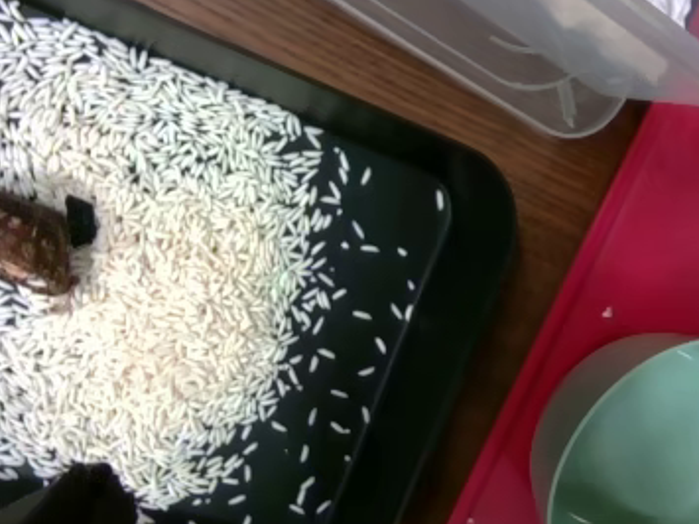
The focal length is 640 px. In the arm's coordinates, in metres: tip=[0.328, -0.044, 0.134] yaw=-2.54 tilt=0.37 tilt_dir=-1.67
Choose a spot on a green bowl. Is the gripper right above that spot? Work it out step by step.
Green bowl: pixel (680, 408)
Going straight down, the gripper lands at: (338, 296)
Error right in the image ≈ 0.146 m
Error up in the image ≈ -0.056 m
Image right, in the arm's axes = (cos(yaw), sin(yaw)) = (cos(-2.54), sin(-2.54)) = (-0.824, -0.566)
Image up, in the arm's axes = (-sin(yaw), cos(yaw)) = (0.566, -0.824)
Move = error right * image right + error up * image up = 0.146 * (-0.824, -0.566) + (-0.056) * (0.566, -0.824) = (-0.152, -0.036) m
Target = tip + move = (0.328, -0.044) + (-0.152, -0.036) = (0.176, -0.080) m
Length of the move = sqrt((-0.152)^2 + (-0.036)^2) = 0.156 m
Lined up (within 0.02 m)? 0.156 >= 0.02, so no
